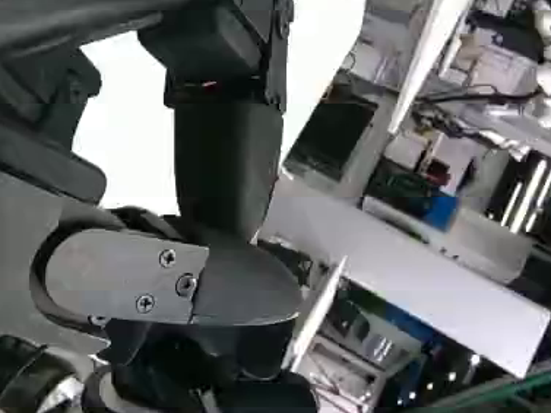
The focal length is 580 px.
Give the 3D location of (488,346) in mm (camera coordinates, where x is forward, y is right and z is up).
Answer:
(3009, 1027, -679)

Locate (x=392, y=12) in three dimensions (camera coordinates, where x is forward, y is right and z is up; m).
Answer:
(1.400, 0.282, 0.474)

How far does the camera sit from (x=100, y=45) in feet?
0.976

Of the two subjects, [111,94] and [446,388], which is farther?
[446,388]

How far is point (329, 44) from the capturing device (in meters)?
0.772

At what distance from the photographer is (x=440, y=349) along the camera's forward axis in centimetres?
500.4

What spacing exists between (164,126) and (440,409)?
16.129 ft

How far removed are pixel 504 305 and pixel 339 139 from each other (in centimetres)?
115.8

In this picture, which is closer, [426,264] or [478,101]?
[478,101]

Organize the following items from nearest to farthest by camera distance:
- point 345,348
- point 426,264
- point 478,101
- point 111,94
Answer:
point 111,94
point 478,101
point 426,264
point 345,348

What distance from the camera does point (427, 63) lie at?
146.7 centimetres

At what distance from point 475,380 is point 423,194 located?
1.492 m

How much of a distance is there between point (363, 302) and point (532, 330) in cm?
192.2

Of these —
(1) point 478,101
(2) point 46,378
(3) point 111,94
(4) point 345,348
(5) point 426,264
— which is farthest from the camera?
(4) point 345,348

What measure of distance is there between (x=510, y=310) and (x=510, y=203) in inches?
81.37

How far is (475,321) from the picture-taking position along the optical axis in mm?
3042

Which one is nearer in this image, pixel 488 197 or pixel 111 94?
pixel 111 94

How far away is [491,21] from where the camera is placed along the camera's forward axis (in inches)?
108.37

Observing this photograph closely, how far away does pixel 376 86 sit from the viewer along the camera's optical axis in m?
2.687

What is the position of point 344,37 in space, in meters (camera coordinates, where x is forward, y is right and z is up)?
(0.835, 0.099, 0.248)

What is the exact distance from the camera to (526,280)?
4.844 meters

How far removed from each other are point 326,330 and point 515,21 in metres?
2.966

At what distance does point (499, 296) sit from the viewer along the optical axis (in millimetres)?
3046
